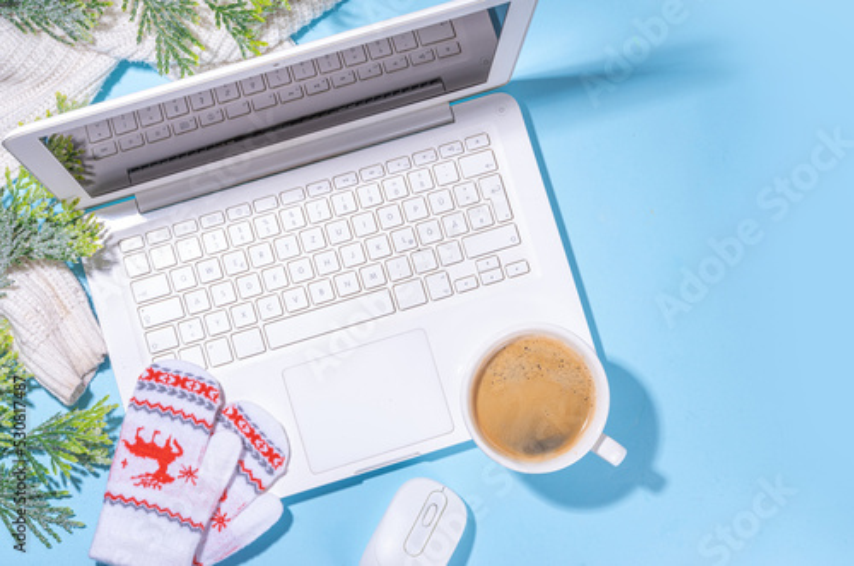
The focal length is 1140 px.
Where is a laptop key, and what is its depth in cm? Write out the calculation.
Pixel: (328, 318)
Endpoints: (267, 337), (391, 301)
Apparent span = sqrt((391 - 267)**2 + (337 - 301)**2) = 129 px
Physical span ~ 9.1 cm
Depth = focal length * physical span / apparent span = 1140 * 9.1 / 129 = 80.4 cm
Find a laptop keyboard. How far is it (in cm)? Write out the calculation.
Pixel: (323, 257)
Endpoints: (139, 308), (508, 202)
Apparent span = sqrt((508 - 139)**2 + (308 - 202)**2) = 384 px
Physical span ~ 26.9 cm
Depth = focal length * physical span / apparent span = 1140 * 26.9 / 384 = 79.9 cm
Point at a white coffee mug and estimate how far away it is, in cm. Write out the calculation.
Pixel: (590, 430)
Endpoints: (479, 353), (622, 460)
Apparent span = sqrt((622 - 479)**2 + (460 - 353)**2) = 179 px
Physical span ~ 12.1 cm
Depth = focal length * physical span / apparent span = 1140 * 12.1 / 179 = 77.1 cm
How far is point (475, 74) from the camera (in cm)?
78.1
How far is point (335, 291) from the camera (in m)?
0.797
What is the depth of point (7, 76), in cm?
82.4
